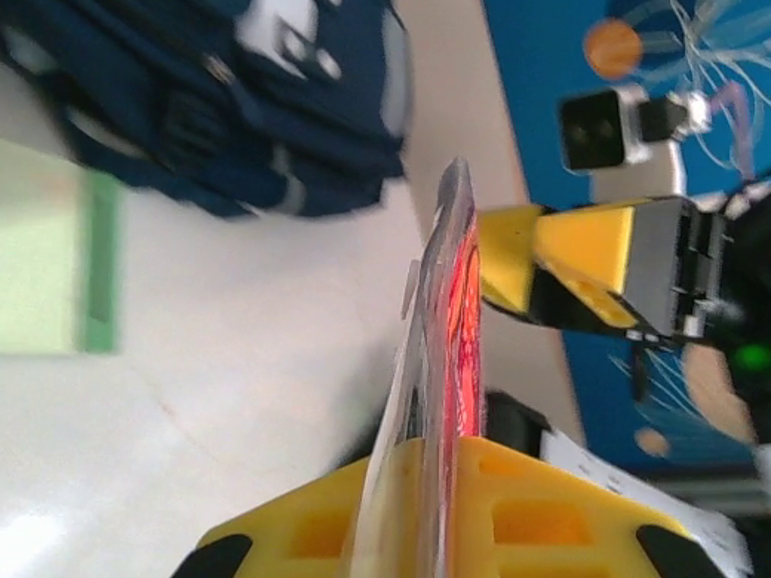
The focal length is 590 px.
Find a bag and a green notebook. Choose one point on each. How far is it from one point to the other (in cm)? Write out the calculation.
Bag: at (223, 30), depth ≈ 31.6 cm
Green notebook: at (36, 214), depth ≈ 27.0 cm
Offset in the image plane ≈ 12.5 cm
Depth offset = 31.6 - 27.0 = 4.6 cm
Distance = √(offset in the image plane² + depth offset²) = √(12.5² + 4.6²) = 13.3 cm
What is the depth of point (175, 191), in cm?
33.7
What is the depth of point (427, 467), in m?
0.08
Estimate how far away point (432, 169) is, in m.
0.76
